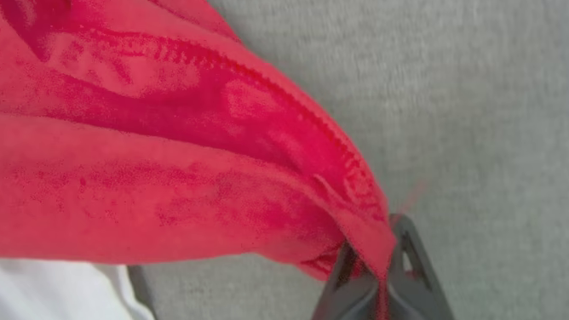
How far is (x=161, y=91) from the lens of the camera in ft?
0.45

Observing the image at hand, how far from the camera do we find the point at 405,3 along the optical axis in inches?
5.48

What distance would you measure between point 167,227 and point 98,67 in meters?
0.05

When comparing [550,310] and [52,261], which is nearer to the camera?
[550,310]

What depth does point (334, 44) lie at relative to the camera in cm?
14.3

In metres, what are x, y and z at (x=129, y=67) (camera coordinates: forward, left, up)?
(0.137, 0.044, 0.026)

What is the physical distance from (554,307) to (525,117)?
6.7 cm

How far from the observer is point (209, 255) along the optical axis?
139 mm

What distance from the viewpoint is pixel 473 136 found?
0.13 m

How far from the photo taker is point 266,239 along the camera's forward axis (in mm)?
132

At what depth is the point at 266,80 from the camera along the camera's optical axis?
124mm

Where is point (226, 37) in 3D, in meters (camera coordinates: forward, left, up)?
(0.132, 0.016, 0.035)

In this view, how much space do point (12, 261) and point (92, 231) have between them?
0.131 feet

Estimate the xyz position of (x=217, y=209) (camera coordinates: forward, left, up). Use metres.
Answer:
(0.133, 0.020, -0.015)

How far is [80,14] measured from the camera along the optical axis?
14.4 cm

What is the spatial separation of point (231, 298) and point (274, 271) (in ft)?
0.06

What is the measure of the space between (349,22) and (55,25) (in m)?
0.09

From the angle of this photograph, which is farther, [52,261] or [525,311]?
[52,261]

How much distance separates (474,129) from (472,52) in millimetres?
26

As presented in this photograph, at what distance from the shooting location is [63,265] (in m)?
0.15
